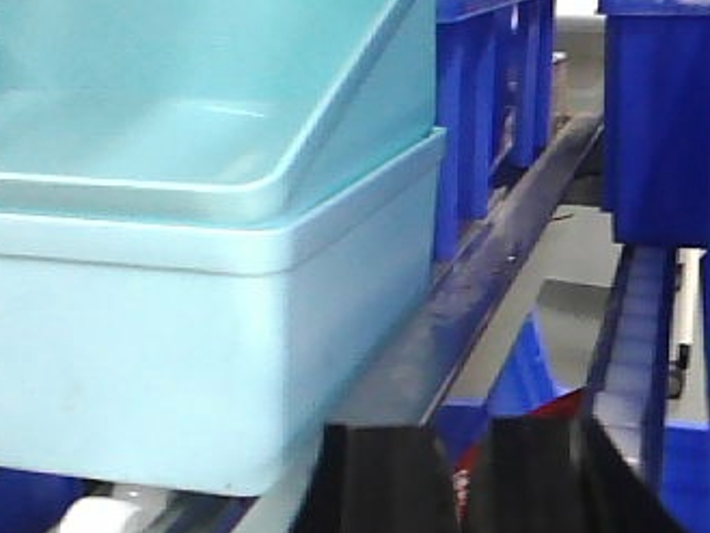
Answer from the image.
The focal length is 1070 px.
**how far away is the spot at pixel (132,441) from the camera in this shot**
40.3 cm

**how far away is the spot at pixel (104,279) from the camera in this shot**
38.0 cm

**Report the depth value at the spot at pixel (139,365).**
39.1 cm

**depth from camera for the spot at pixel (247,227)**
36.7 cm

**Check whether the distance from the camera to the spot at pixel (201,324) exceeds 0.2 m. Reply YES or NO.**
YES

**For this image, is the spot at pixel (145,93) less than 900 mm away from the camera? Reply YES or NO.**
YES

